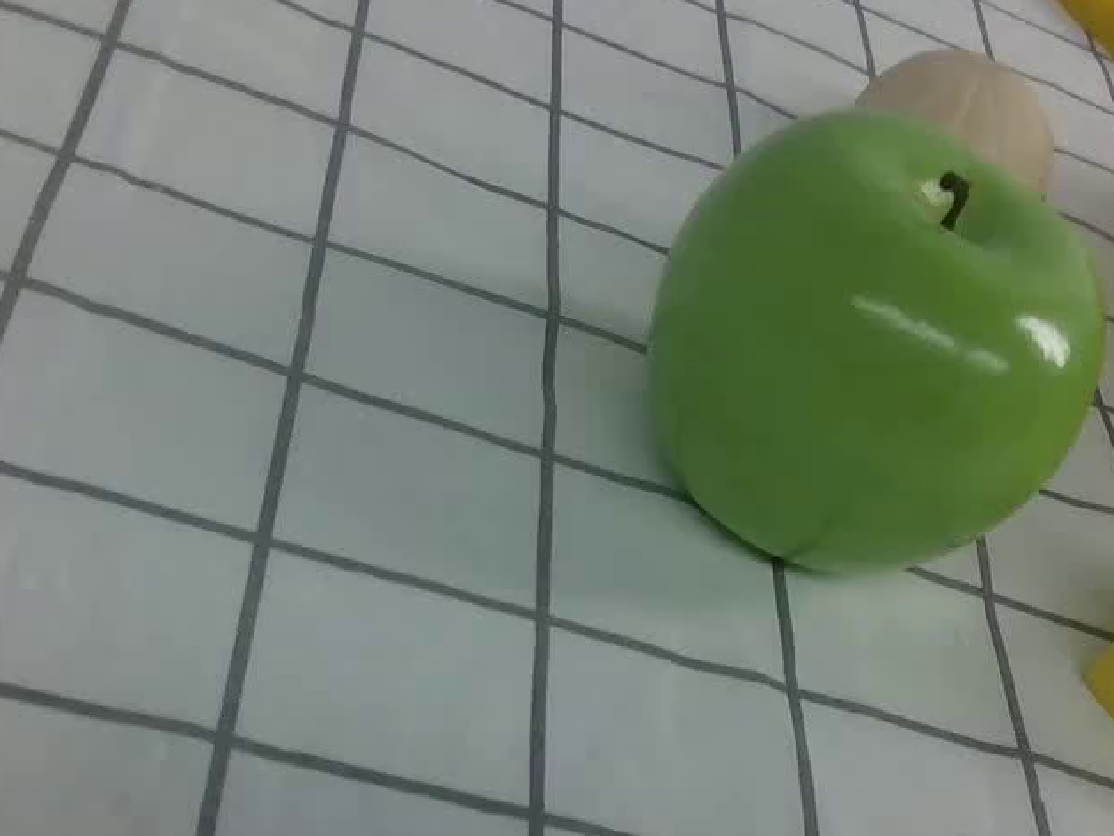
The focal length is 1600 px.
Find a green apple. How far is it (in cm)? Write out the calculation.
Location: (878, 302)
Edge pixels: (743, 539), (987, 166)
Size in the image = √((987 − 743)² + (539 − 166)²) = 446 px
True size ≈ 7.8 cm
Depth = focal length × true size / size in the image = 1600 × 7.8 / 446 = 28.0 cm
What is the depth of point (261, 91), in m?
0.335
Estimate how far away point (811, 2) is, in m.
0.477
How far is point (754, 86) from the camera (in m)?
0.426
